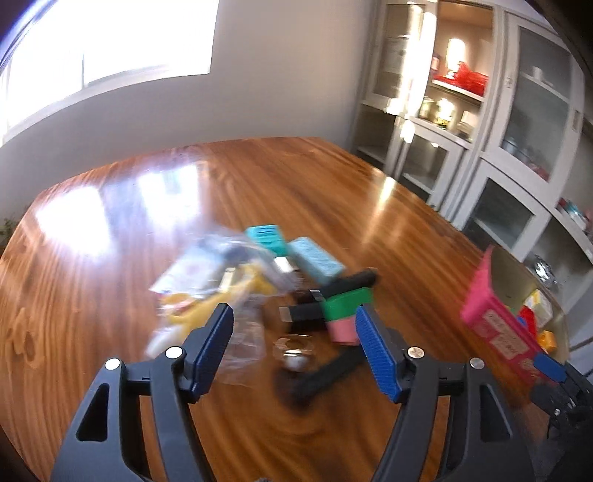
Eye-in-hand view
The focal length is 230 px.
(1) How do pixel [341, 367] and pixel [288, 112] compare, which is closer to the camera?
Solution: pixel [341, 367]
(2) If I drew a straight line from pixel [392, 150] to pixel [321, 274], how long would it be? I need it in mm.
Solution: approximately 1249 mm
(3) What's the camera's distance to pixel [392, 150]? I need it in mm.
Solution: approximately 1174 mm
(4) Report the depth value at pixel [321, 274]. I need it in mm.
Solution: approximately 237 mm
